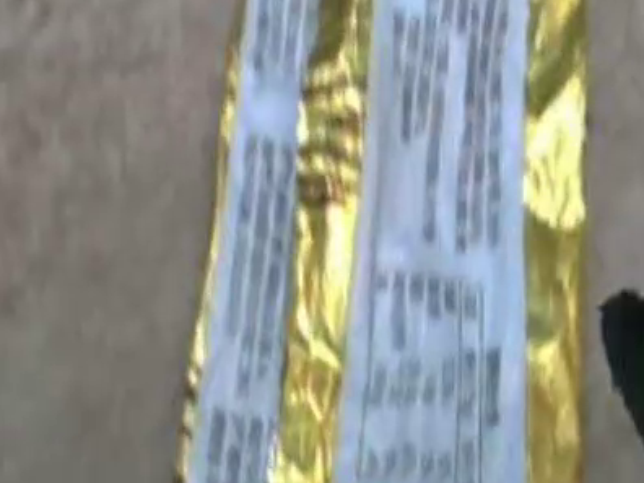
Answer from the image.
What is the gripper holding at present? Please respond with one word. Nothing
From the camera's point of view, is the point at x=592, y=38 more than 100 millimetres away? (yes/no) Yes.
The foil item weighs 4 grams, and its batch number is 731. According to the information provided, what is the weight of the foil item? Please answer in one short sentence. The foil item weighs 4 grams.
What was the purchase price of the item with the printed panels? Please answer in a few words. Cannot tell from the photo.
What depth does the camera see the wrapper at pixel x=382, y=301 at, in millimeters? About 148 millimetres.
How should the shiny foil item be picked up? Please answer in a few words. Pinch it gently by an edge.
